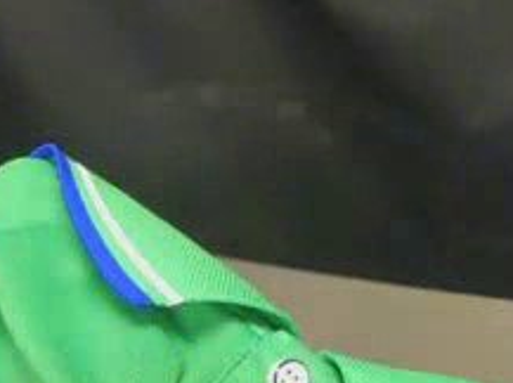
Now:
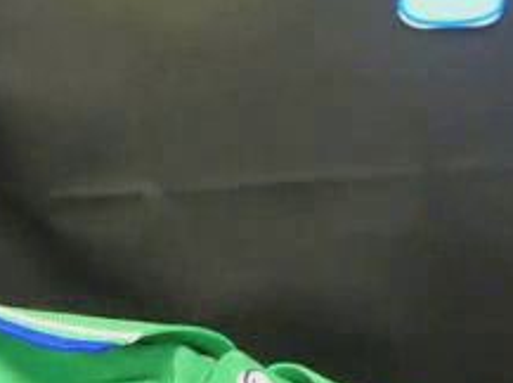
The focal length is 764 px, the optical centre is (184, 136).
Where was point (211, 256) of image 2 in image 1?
[500, 54]
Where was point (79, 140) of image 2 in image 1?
out of view
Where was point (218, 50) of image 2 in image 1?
out of view
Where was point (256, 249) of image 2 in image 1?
out of view
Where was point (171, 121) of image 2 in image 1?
out of view
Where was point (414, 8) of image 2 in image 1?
out of view
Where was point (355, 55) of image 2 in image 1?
out of view
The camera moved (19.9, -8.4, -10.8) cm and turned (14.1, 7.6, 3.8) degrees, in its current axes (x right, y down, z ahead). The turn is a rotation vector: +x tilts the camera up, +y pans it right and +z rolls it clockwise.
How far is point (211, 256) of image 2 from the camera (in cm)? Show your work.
Match in image 1: (500, 54)
Lens distortion: too large to triangulate
Depth ~ 87.6 cm
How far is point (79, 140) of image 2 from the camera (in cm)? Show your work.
Match in image 1: out of view, so can't triangulate
Depth ~ 85.5 cm
